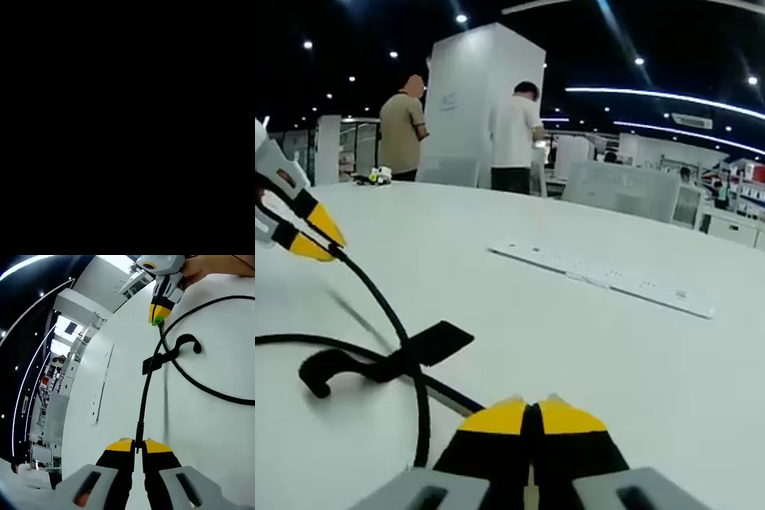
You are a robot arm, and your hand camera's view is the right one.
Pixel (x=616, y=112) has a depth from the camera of 4899 mm.
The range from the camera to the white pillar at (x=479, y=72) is 2552 mm.
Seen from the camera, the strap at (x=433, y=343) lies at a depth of 189 mm.
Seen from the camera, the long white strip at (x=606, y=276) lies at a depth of 326 mm.
